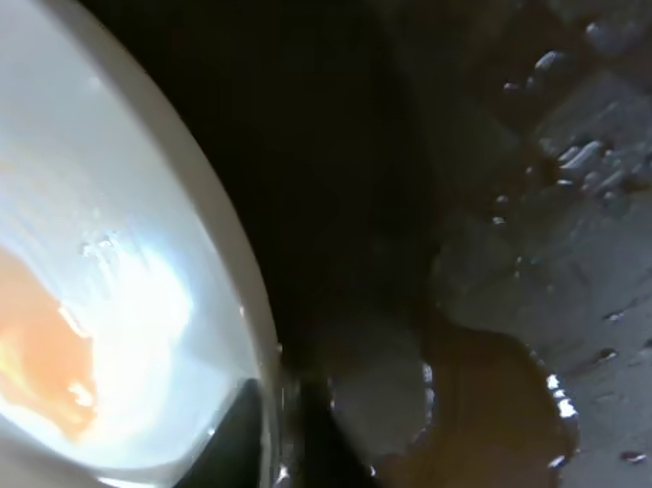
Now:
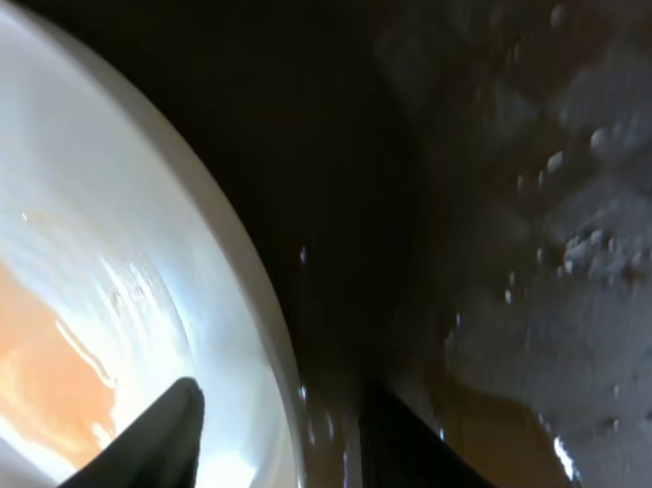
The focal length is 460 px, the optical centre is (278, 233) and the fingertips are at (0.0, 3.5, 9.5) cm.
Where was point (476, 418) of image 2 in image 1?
[466, 357]
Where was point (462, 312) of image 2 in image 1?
[447, 241]
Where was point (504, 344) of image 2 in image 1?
[493, 275]
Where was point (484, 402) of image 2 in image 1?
[474, 340]
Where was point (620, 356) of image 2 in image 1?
[618, 280]
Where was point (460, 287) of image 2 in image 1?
[445, 213]
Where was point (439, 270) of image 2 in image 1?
[421, 193]
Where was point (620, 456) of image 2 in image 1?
[617, 389]
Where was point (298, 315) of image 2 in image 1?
[276, 252]
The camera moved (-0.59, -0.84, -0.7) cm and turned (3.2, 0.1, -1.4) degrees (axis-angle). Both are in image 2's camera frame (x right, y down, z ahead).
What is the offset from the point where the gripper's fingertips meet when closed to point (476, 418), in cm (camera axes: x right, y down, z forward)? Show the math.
In image 1: (466, 357)
Lens distortion: small
Corrected for the turn = (466, 357) rotated by (-3.2, -0.1, 1.4) degrees = (465, 390)
Parallax in y = 390 - 418 = -28 px
Pixels from centre = 390 - 233 = 157 px
Depth = (focal length × move down - pixels from centre × move ahead) / parallax = (460 × (-0.84) - 157 × (-0.7)) / (-28) = (-386.4 - (-109.9)) / (-28) = -276.5 / (-28) = 9.9 cm
Right of the camera = (x - centre x) × depth / focal length = (476 - 278) × 9.9 / 460 = 4.3 cm
Down from the camera = (y - centre y) × depth / focal length = (418 - 233) × 9.9 / 460 = 4.0 cm
Offset = (right, down, depth) - fingertips = (4.3, 4.0, 9.9) - (0.0, 3.5, 9.5) = (4.3, 0.5, 0.4) cm
Would the fingertips close on that exact spot? maybe
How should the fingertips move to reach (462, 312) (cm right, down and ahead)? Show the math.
In image 1: (447, 241)
Lens distortion: small
Corrected for the turn = (447, 241) rotated by (-3.2, -0.1, 1.4) degrees = (446, 271)
Parallax in y = 271 - 312 = -41 px
Pixels from centre = 271 - 233 = 38 px
Depth = (focal length × move down - pixels from centre × move ahead) / parallax = (460 × (-0.84) - 38 × (-0.7)) / (-41) = (-386.4 - (-26.6)) / (-41) = -359.8 / (-41) = 8.8 cm
Right of the camera = (x - centre x) × depth / focal length = (462 - 278) × 8.8 / 460 = 3.5 cm
Down from the camera = (y - centre y) × depth / focal length = (312 - 233) × 8.8 / 460 = 1.5 cm
Offset = (right, down, depth) - fingertips = (3.5, 1.5, 8.8) - (0.0, 3.5, 9.5) = (3.5, -2.0, -0.7) cm
Would the fingertips close on that exact spot? no
